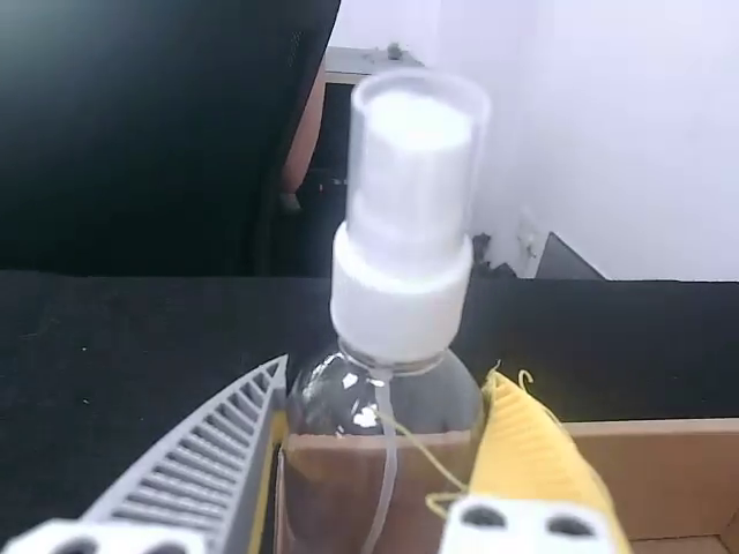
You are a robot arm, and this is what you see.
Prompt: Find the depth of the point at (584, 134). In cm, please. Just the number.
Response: 107

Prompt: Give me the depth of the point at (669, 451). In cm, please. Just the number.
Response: 17

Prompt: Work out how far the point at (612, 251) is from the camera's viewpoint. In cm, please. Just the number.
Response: 103

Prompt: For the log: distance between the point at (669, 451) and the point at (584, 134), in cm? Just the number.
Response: 103

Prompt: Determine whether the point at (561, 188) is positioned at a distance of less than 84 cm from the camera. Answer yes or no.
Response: no

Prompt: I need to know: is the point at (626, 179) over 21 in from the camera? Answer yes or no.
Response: yes

